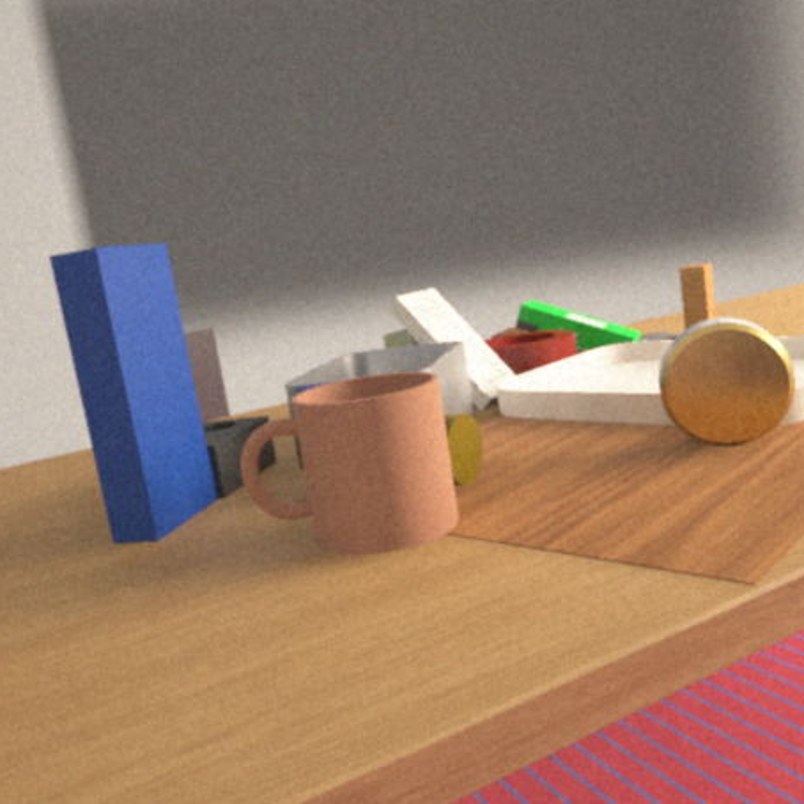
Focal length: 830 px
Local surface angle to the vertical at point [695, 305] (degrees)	0 deg
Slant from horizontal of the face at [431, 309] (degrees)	48 deg
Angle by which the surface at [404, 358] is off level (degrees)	90 deg
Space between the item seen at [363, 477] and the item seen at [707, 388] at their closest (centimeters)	16.5cm
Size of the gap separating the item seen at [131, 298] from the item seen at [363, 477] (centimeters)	9.2cm
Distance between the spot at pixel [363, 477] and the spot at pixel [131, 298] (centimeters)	21.5cm
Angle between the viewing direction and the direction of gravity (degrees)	80 deg
